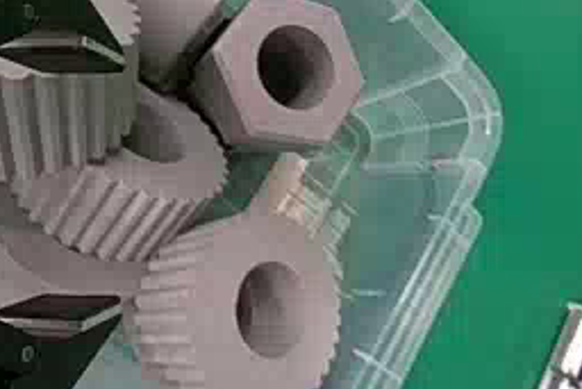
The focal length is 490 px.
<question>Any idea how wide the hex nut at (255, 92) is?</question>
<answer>~8.5 centimeters</answer>
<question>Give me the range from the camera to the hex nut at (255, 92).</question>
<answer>~27.7 centimeters</answer>
